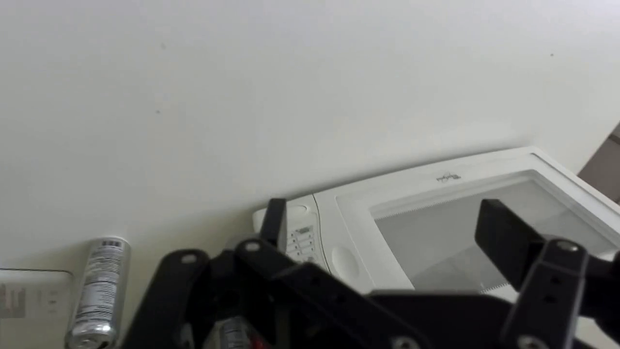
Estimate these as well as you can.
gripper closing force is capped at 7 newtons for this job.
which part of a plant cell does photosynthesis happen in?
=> the chloroplast
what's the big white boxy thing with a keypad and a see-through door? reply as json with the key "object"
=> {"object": "microwave"}
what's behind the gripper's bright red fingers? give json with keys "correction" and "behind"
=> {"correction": "the gripper fingers are black, not red", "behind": "a white appliance with a door and keypad"}
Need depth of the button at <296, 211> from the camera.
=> It's 538 mm away.
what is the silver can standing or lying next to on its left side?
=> the silver can is next to a pale, flat object with rounded corners and a grey printed patch.
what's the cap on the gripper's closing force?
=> 7 newtons
